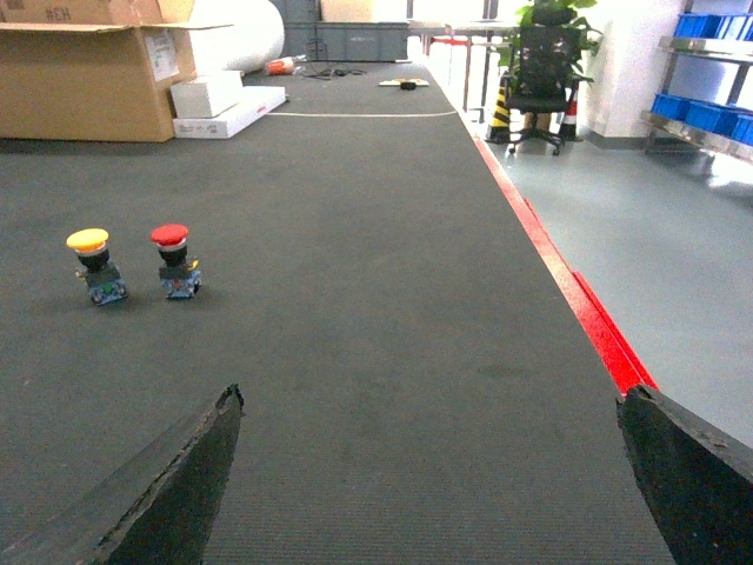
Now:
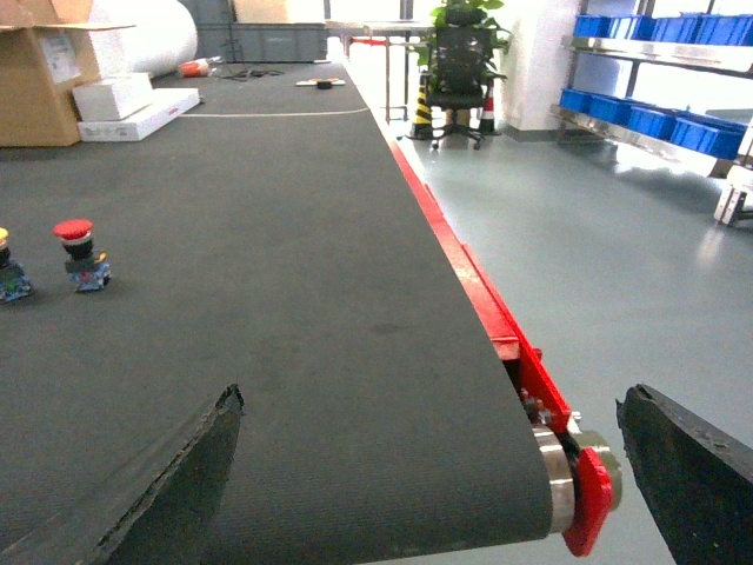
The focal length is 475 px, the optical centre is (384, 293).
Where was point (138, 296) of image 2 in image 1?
[228, 308]
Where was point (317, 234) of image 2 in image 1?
[410, 250]
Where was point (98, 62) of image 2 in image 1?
[194, 61]
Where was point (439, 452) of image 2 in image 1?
[573, 540]
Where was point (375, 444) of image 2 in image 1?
[495, 520]
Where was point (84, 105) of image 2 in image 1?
[180, 102]
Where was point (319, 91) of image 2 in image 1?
[403, 91]
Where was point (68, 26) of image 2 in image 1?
[172, 25]
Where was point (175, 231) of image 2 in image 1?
[264, 237]
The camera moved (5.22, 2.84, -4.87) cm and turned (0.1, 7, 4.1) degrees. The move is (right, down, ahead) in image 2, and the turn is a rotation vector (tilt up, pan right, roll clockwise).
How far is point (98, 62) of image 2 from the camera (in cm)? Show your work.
Match in image 1: (194, 61)
Lens distortion: small
With the camera's turn undone = (194, 61) rotated by (-0.1, -7, -4.1) degrees = (106, 65)
Parallax in x = 106 − 98 = 8 px, too small to triangulate
Depth by eye ≈ 125.4 cm
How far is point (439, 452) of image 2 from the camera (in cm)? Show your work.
Match in image 1: (573, 540)
Lens distortion: small
With the camera's turn undone = (573, 540) rotated by (-0.1, -7, -4.1) degrees = (525, 519)
Parallax in x = 525 − 439 = 86 px
Pixels from centre = 525 − 384 = 141 px
Depth = (focal length × move right − pixels from centre × move ahead) / parallax = (475 × 5.22 − 141 × (-4.87)) / 86 = (2479.5 − (-686.67)) / 86 = 3166.17 / 86 = 36.8 cm
